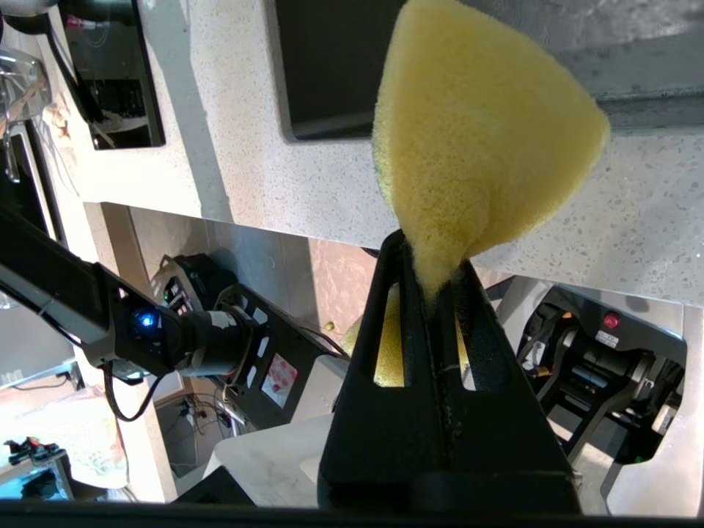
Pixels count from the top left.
Camera-wise, the spot at pixel (97, 424) or the spot at pixel (229, 354), which is closer?
Answer:
The spot at pixel (229, 354)
What distance separates the spot at pixel (277, 156) from the camera?
Answer:
Approximately 52.0 cm
Work out how far the spot at pixel (536, 358) is from the camera's viewpoint.
Answer:
Approximately 108.1 cm
